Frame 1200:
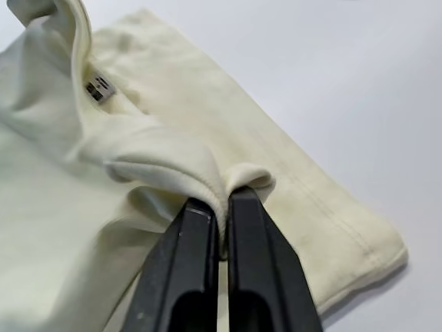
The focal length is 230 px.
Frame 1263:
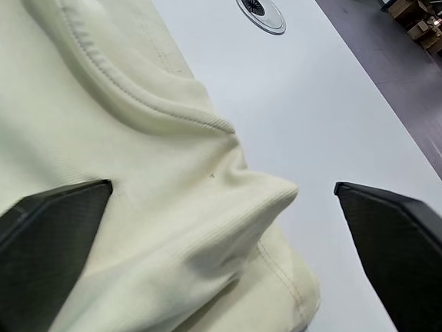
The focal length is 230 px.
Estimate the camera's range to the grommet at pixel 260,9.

Roughly 229 mm from the viewpoint.

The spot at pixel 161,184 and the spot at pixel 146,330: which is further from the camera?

Farther: the spot at pixel 161,184

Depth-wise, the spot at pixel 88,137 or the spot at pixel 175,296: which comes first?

It looks like the spot at pixel 175,296 is nearer.

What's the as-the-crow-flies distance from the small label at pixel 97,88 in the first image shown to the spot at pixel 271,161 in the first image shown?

I'd say 148 mm.

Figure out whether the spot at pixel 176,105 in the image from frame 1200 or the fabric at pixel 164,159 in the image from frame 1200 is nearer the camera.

The fabric at pixel 164,159 in the image from frame 1200 is closer to the camera.

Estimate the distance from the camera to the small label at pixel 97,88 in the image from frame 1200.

Approximately 188 mm.

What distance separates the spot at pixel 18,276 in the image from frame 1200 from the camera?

Maybe 135 mm.

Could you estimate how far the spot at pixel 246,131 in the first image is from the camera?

Somewhere near 162 mm.

